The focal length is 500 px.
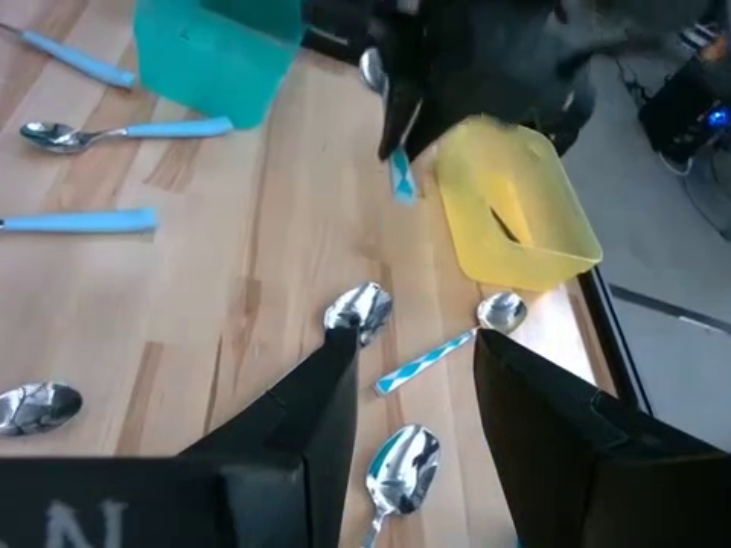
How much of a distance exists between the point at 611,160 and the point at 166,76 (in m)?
2.88

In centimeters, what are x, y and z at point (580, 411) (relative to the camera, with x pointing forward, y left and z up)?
(7.0, -3.1, -2.0)

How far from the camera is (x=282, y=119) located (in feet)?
1.61

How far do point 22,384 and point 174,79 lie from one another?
0.28 metres

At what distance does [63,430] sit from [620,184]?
2915 millimetres

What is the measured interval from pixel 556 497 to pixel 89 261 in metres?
0.33

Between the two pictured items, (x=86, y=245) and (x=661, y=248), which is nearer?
(x=86, y=245)

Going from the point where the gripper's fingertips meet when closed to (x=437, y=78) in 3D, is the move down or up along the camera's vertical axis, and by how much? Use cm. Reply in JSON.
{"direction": "up", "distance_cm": 12.5}

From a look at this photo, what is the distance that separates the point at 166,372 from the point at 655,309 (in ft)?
7.41

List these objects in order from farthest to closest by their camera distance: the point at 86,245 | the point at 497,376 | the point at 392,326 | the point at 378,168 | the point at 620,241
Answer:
the point at 620,241, the point at 378,168, the point at 392,326, the point at 86,245, the point at 497,376

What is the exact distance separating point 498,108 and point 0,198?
0.32m

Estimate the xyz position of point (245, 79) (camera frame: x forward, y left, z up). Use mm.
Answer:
(418, 100, 163)

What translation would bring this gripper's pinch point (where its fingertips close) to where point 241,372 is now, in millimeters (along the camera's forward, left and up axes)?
(215, 94, -45)

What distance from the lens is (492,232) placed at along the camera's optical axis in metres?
0.42

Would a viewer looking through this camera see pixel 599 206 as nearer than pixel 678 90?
Yes

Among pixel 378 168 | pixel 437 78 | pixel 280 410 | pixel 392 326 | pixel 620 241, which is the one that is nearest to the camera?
pixel 280 410

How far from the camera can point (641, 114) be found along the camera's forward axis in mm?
3356

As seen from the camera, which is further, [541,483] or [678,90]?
[678,90]

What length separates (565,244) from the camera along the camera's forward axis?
0.50 metres

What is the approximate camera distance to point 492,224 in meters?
0.42

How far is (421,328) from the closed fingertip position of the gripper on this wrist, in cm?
30.0

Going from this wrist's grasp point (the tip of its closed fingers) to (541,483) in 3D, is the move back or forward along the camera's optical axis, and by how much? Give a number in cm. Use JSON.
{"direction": "back", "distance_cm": 3.3}

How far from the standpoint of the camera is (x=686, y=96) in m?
3.05

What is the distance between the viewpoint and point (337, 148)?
1.637 ft

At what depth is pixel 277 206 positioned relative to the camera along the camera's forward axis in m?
0.42

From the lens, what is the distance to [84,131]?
384mm

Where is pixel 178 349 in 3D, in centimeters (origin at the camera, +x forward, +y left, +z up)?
(31.6, 11.7, -4.7)
